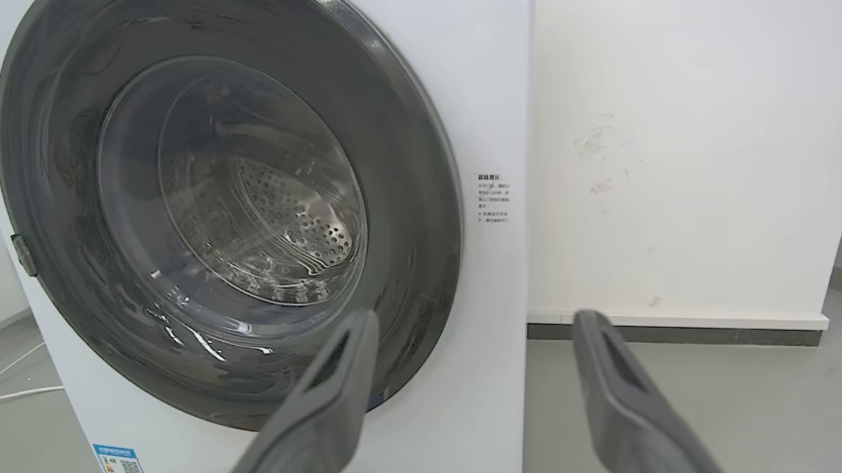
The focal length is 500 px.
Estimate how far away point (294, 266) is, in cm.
58.8
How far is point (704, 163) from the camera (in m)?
0.996
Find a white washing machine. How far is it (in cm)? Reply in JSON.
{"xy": [243, 103], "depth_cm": 47.9}
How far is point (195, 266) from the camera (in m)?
0.608
